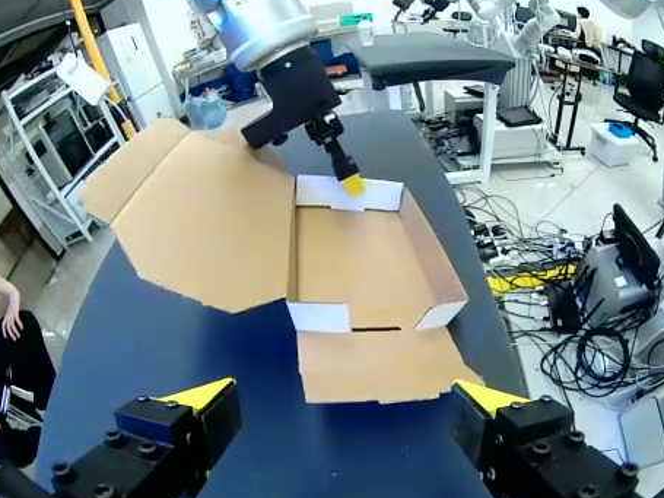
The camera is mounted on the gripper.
Assess if the box located at column 367, row 260 is at a larger distance from the camera than the surface at column 467, row 199. Reply YES or NO.
NO
I want to know how far the surface at column 565, row 234 is from the box located at column 367, row 260.
Somewhere around 1.424 meters.
Say which is nearer to the lens: the surface at column 453, row 230 or the surface at column 565, row 234.
Going with the surface at column 453, row 230.
Give the depth of the surface at column 520, row 241 relative to the camera.
Roughly 1.245 meters from the viewpoint.
Next, the distance between the surface at column 520, row 241 and the surface at column 453, row 230.
Around 1.127 meters, point to point.
Does the surface at column 288, row 219 or the surface at column 457, row 478 sit farther from the camera?
That's the surface at column 288, row 219.
How far does the camera sit from the surface at column 385, row 215?
About 0.393 meters.
Measure how far the surface at column 288, row 219 and the surface at column 385, row 215 are from each other.
Around 0.156 meters.
